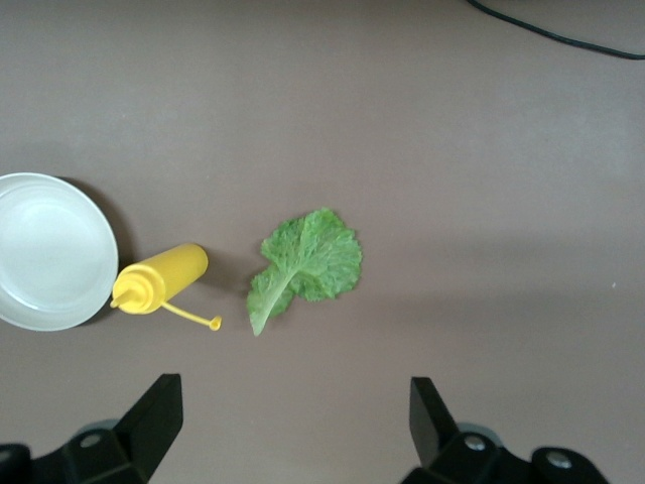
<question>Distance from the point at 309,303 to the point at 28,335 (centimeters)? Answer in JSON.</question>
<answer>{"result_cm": 38.3}</answer>
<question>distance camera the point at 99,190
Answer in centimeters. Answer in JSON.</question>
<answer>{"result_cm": 48.5}</answer>
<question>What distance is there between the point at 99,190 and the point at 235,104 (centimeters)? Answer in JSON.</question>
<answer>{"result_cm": 20.3}</answer>
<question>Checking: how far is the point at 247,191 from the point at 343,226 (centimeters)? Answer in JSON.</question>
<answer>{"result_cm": 12.7}</answer>
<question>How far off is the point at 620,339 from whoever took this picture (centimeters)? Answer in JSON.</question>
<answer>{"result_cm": 51.0}</answer>
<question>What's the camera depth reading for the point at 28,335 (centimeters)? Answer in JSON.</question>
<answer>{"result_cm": 52.1}</answer>
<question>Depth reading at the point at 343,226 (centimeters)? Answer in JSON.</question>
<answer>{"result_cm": 48.7}</answer>
